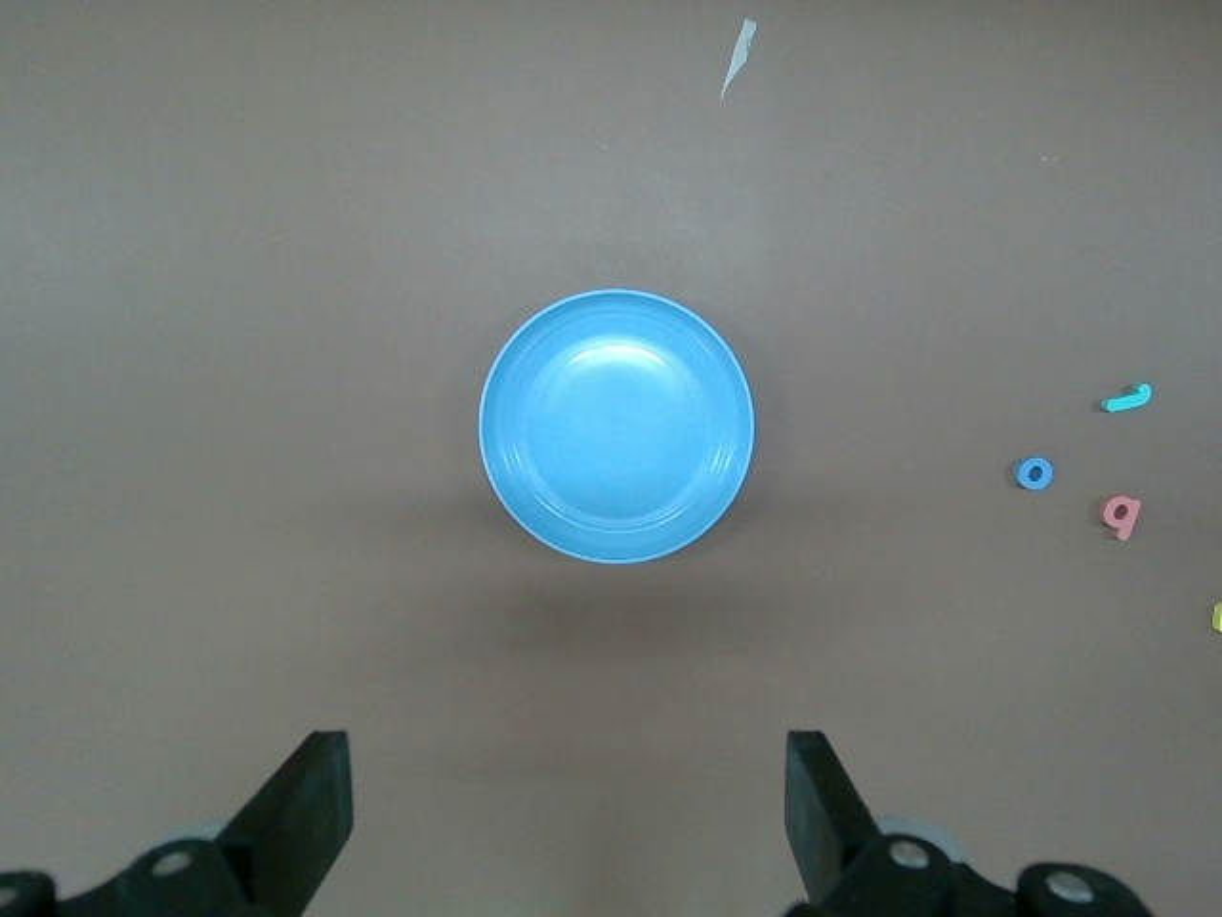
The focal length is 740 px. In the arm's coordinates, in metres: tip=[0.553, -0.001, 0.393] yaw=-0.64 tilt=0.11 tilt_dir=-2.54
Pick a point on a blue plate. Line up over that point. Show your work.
Blue plate: pixel (617, 421)
Where the gripper would land: (621, 449)
Error right in the image ≈ -0.003 m
Error up in the image ≈ 0.021 m
Image right, in the arm's axes = (cos(yaw), sin(yaw)) = (cos(-0.64), sin(-0.64)) = (0.802, -0.597)
Image up, in the arm's axes = (-sin(yaw), cos(yaw)) = (0.597, 0.802)
Move = error right · image right + error up · image up = -0.003 · (0.802, -0.597) + 0.021 · (0.597, 0.802) = (0.010, 0.019) m
New position = tip + move = (0.553, -0.001) + (0.010, 0.019) = (0.563, 0.018) m
Distance to move = √(0.010² + 0.019²) = 0.021 m
Lined up to begin with (within 0.02 m)? 0.021 ≥ 0.02, so no
